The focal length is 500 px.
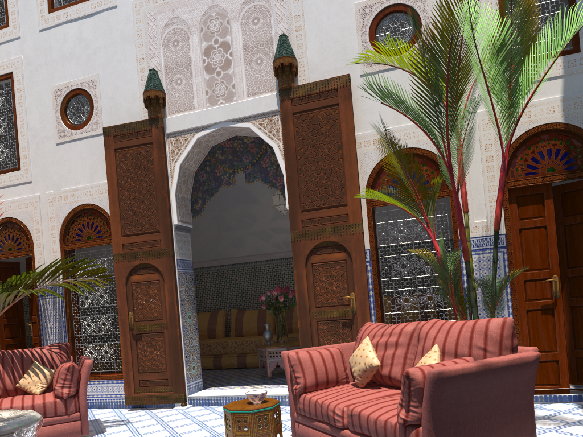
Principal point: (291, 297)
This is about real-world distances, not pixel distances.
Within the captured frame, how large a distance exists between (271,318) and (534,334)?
3453 millimetres

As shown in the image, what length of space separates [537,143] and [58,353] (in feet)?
12.6

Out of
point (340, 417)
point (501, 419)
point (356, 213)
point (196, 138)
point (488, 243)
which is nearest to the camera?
point (501, 419)

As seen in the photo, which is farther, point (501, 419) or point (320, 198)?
point (320, 198)

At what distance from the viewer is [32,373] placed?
3.64 meters

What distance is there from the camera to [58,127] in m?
4.73

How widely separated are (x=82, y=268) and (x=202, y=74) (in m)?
1.93

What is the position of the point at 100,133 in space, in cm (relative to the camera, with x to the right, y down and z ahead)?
(-175, -150, 458)

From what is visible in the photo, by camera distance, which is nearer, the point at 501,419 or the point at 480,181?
the point at 501,419

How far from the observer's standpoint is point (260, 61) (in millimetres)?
4069

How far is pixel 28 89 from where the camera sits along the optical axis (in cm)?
484

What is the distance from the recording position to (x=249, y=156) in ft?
14.5

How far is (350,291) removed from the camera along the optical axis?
12.5ft

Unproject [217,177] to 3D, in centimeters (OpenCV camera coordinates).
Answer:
(-67, -109, 453)

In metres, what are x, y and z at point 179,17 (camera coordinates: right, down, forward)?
(-0.97, -2.41, 4.30)

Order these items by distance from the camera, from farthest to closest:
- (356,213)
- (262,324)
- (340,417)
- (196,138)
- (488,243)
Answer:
(262,324) > (196,138) > (356,213) > (488,243) > (340,417)

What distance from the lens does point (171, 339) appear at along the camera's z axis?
4.31 m

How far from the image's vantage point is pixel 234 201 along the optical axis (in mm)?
6689

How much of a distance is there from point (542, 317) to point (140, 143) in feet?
11.6

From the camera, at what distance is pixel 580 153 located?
3.38 meters

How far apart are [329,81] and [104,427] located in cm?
318

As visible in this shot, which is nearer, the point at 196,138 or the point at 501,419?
the point at 501,419

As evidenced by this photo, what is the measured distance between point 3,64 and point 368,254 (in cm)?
411
